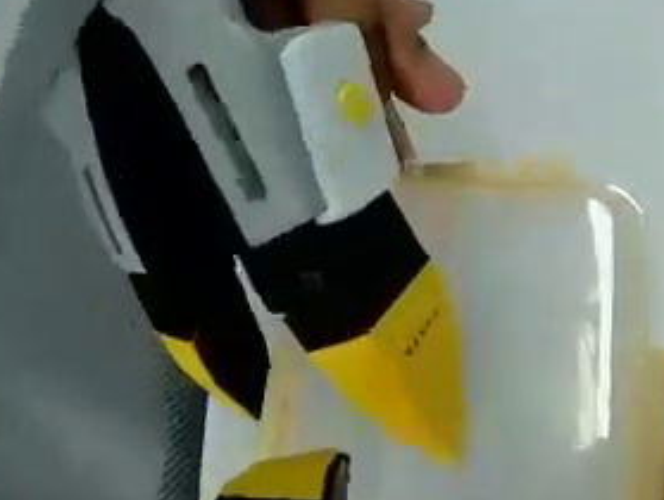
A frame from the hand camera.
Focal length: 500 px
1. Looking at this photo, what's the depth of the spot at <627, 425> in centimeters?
15.9 centimetres from the camera.
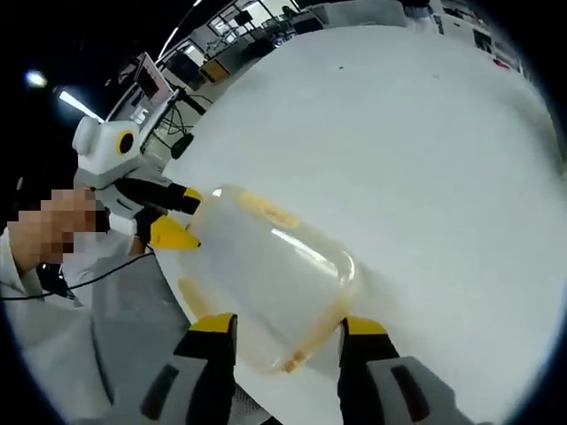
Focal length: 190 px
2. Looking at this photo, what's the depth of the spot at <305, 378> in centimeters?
14.7 centimetres from the camera.
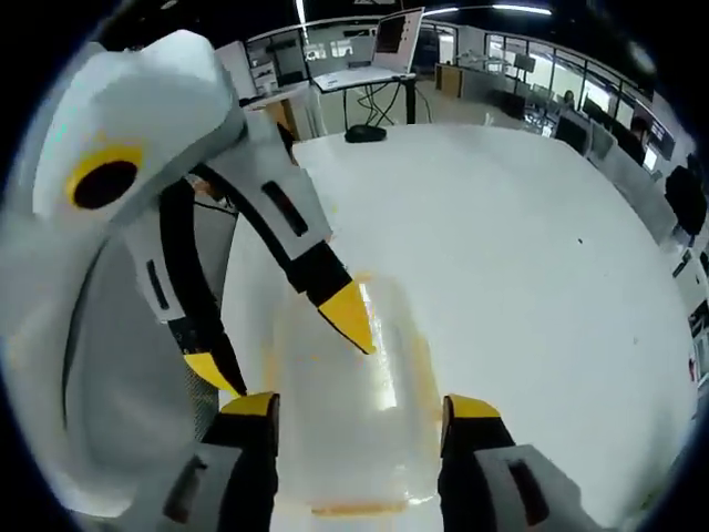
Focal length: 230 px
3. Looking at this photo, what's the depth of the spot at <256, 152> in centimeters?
7.5 centimetres from the camera.
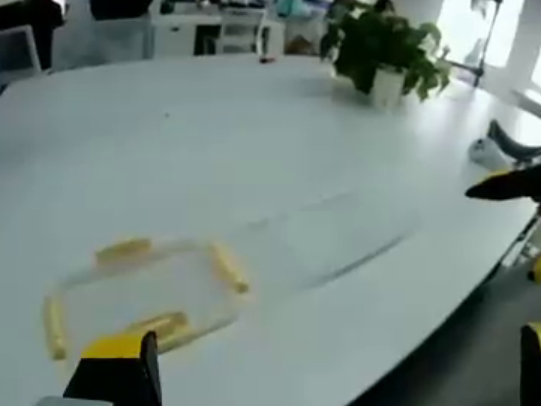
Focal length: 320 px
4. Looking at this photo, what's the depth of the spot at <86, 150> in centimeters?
47.8 centimetres from the camera.
